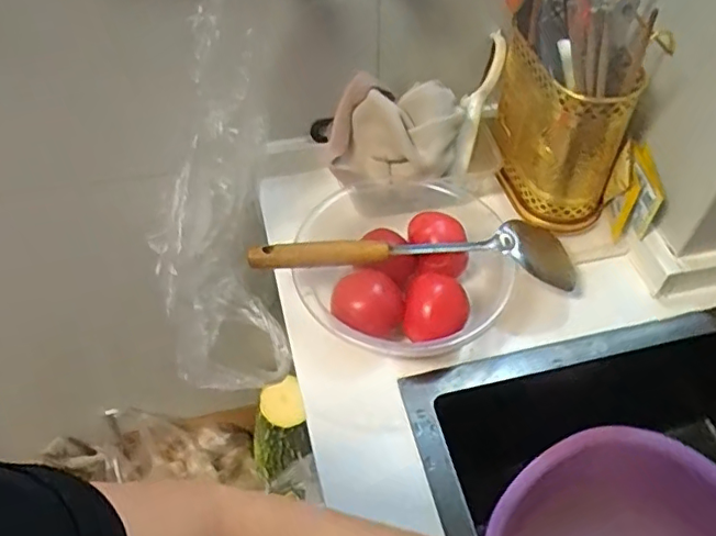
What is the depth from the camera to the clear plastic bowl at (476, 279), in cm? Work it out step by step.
Opposite edges: (291, 271), (516, 271)
Physical size across the line of sight ~ 20.7 cm
Apparent size = 516 - 291 = 225 px
Focal length ~ 620 px
Distance = focal length * physical size / apparent size = 620 * 20.7 / 225 = 57.0 cm
